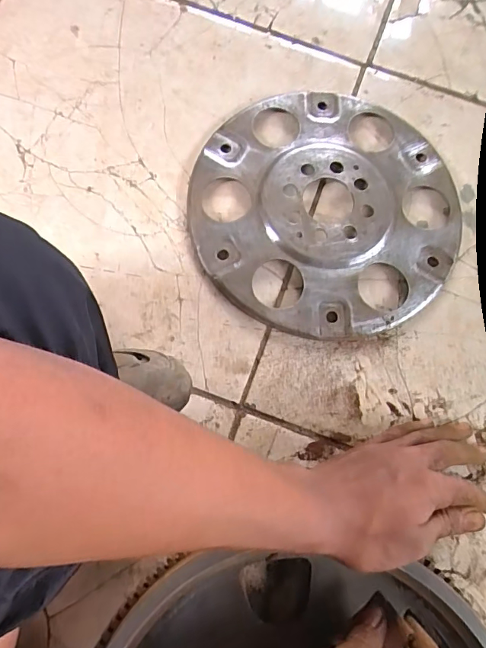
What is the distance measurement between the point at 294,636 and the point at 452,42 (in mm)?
587

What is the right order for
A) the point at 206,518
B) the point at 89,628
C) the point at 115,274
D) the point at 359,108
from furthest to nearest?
the point at 359,108
the point at 115,274
the point at 89,628
the point at 206,518

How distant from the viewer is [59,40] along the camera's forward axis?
0.488 metres

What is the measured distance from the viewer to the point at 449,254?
433 millimetres

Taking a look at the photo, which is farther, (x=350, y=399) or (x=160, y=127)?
(x=160, y=127)

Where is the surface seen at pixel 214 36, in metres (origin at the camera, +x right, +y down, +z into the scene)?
(-0.031, -0.314, 0.496)

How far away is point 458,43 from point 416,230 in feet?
0.751

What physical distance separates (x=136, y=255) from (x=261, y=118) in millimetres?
191

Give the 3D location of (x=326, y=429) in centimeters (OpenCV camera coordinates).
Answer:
(7.3, 9.2, 39.6)

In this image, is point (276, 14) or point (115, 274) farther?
point (276, 14)

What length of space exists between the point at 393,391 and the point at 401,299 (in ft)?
0.289

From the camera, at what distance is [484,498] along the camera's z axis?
0.338m

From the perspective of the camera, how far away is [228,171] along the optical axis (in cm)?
44.9

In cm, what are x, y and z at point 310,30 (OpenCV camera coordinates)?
(7.4, -32.1, 49.7)

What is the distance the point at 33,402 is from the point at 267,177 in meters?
0.348

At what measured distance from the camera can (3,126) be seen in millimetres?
462

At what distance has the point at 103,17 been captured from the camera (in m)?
0.494

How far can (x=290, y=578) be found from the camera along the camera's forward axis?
0.368 meters

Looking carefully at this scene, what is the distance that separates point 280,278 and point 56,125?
11.05 inches

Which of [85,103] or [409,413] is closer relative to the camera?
[409,413]

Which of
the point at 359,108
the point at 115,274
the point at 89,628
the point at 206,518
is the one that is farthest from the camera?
the point at 359,108

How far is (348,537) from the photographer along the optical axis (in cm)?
29.1

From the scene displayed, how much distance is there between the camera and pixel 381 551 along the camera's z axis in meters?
0.294
